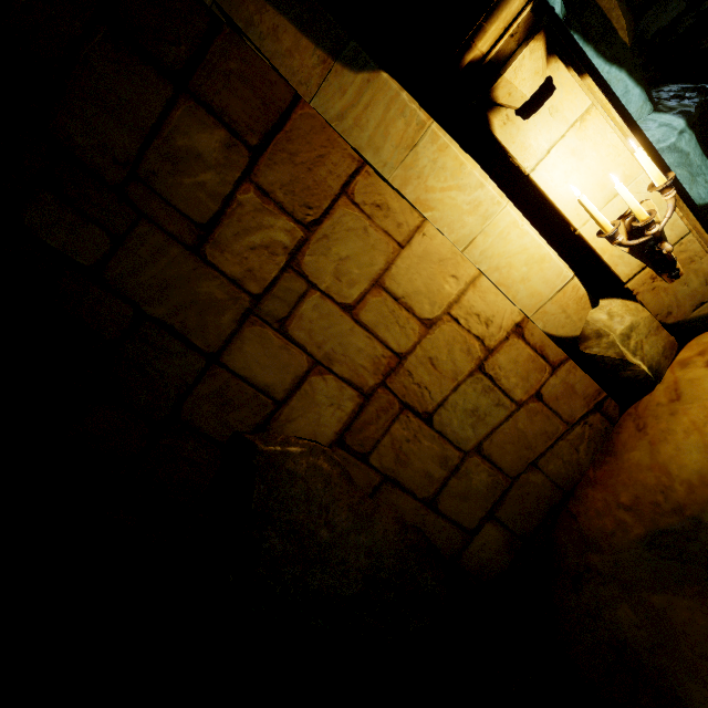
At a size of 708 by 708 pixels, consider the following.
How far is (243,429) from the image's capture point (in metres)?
2.52

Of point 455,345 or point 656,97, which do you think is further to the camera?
point 656,97

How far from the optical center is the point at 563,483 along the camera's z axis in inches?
122

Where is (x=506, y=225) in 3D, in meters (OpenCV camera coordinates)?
(1.01, -0.85, 2.34)

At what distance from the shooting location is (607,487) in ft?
9.36

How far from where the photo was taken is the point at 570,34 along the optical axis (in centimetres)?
205

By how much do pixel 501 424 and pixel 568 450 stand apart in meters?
0.68

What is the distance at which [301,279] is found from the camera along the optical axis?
2398 mm

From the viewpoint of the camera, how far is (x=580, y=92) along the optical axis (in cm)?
202

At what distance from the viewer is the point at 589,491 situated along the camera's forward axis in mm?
3000

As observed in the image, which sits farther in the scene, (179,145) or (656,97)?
(656,97)

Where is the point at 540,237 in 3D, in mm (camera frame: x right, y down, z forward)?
(1260, -789, 2393)

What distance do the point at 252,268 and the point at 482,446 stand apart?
2.26 m

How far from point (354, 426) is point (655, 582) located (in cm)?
249

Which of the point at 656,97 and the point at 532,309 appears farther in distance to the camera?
the point at 656,97

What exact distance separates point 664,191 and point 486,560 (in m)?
3.03

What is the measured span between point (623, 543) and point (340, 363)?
257 cm

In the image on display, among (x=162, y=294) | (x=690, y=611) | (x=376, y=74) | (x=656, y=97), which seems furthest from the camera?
(x=656, y=97)

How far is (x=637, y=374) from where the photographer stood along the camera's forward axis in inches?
104

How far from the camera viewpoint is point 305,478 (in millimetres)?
2561

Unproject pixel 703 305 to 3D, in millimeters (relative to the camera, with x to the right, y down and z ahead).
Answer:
(2494, -344, 2529)

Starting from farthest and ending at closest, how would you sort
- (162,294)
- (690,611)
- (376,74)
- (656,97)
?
(656,97) → (690,611) → (162,294) → (376,74)

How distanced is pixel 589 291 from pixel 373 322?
1.56 m
